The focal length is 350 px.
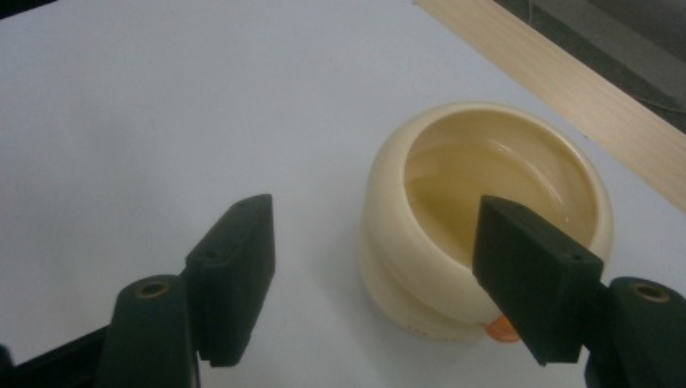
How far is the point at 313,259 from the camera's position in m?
0.231

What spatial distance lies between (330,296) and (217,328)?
158mm

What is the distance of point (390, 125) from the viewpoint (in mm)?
283

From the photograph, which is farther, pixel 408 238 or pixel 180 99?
pixel 180 99

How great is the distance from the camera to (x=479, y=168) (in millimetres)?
191

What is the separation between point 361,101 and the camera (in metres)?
0.293

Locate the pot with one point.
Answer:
(419, 210)

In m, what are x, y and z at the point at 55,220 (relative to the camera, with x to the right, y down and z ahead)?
(-0.193, 0.018, 0.235)

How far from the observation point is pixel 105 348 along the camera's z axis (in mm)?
52

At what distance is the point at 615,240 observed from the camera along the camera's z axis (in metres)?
0.245

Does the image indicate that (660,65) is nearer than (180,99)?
No

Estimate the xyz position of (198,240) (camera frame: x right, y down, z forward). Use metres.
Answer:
(-0.096, 0.031, 0.234)

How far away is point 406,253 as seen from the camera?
5.43 inches

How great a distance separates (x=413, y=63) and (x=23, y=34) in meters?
0.348

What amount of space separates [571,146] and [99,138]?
310 mm

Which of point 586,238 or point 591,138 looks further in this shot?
point 591,138

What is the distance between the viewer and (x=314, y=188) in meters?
0.255

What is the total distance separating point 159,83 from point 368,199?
0.235 m
